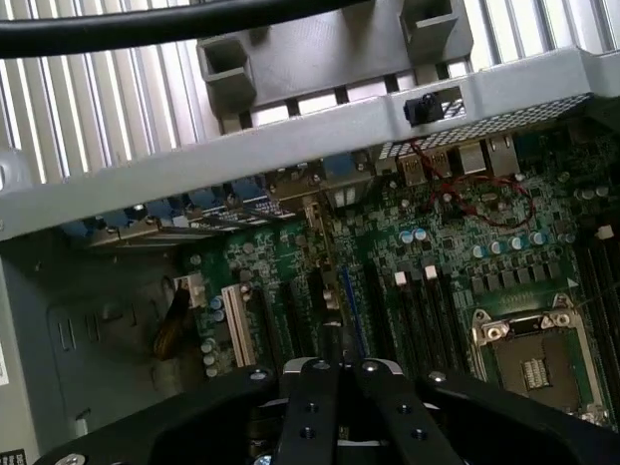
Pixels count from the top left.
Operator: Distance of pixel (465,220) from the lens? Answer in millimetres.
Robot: 278 millimeters
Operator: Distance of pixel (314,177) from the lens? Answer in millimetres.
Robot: 178 millimeters
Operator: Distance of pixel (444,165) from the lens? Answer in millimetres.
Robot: 266 millimeters
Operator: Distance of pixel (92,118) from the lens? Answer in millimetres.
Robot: 328 millimeters
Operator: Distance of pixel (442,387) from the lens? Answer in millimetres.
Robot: 101 millimeters
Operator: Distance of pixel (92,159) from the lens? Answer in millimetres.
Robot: 326 millimeters
